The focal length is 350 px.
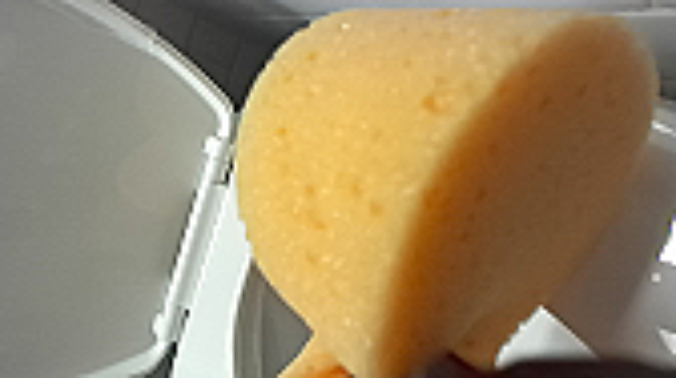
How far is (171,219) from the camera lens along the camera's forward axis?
1.163 ft

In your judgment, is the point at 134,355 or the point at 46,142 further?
the point at 134,355

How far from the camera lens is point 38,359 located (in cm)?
32.1

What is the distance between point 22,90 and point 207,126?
142mm

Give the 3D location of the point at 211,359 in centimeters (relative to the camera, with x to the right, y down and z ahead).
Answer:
(-11.2, 16.0, 33.4)

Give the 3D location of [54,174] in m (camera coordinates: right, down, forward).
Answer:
(-0.235, -0.015, 0.299)

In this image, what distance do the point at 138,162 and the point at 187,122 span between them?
59mm

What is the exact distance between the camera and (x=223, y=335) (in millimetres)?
332

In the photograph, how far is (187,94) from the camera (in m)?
0.334

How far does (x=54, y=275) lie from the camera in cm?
31.6

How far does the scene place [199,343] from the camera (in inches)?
13.69

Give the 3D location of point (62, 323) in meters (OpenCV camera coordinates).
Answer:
(-0.249, 0.123, 0.327)

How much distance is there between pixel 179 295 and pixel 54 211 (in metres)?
0.136

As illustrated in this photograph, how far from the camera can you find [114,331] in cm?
35.2

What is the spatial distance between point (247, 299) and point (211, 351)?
0.197ft

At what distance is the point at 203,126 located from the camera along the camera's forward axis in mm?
346

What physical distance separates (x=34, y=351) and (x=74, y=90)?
240 mm

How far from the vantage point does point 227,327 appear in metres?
0.332

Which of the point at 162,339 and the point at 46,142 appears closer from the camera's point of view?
the point at 46,142

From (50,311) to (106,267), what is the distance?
58mm
